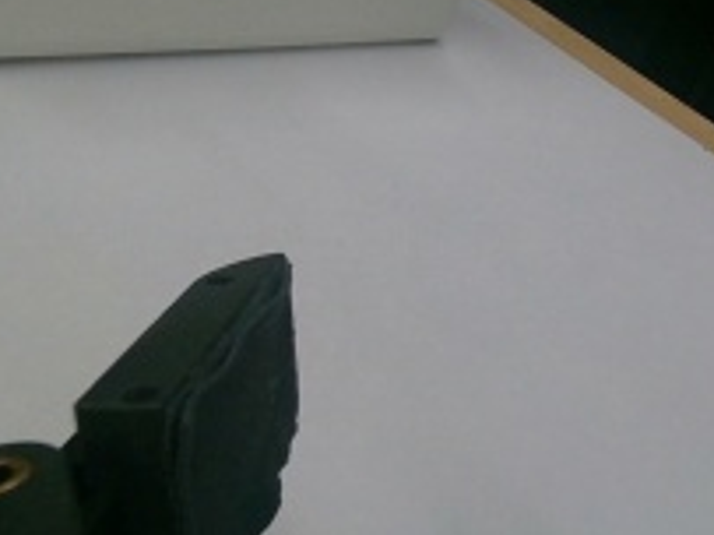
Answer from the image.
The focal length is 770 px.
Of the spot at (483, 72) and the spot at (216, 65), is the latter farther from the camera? No.
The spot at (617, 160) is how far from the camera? Around 392 millimeters.
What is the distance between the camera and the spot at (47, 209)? It's roughly 265 millimeters from the lens.
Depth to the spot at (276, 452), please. Looks like 92 millimeters.
